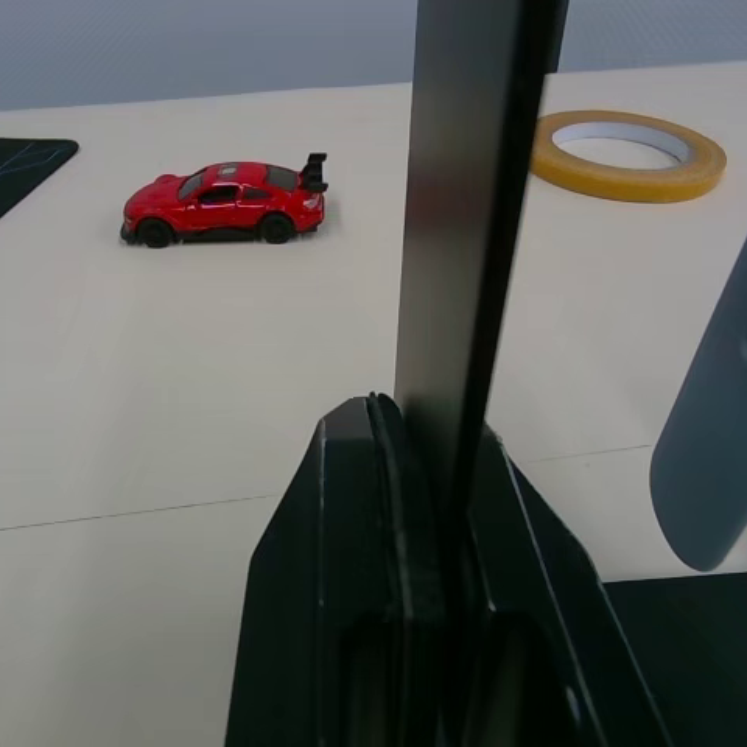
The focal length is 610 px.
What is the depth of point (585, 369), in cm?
22.2
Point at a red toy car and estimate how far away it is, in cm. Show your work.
Location: (276, 203)
Endpoints: (124, 217), (322, 195)
Size in pixels = √((322 - 124)² + (217 - 195)²) = 199 px
Physical size ≈ 9.9 cm
Distance = focal length · physical size / size in pixels = 610 · 9.9 / 199 = 30.3 cm
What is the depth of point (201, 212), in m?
0.300
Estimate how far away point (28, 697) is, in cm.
14.1
